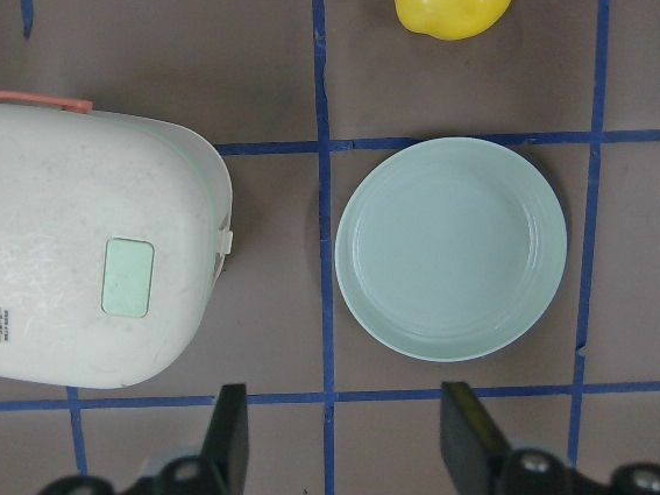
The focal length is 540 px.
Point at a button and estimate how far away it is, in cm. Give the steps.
Position in the image: (128, 268)
Edges: (124, 315), (130, 240)
Apparent size = sqrt((130 - 124)**2 + (315 - 240)**2) = 75 px
Actual size ~ 4.5 cm
Depth = focal length * actual size / apparent size = 540 * 4.5 / 75 = 32.4 cm
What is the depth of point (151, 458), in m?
0.52
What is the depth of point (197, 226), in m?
0.31
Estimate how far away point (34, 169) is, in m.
0.29
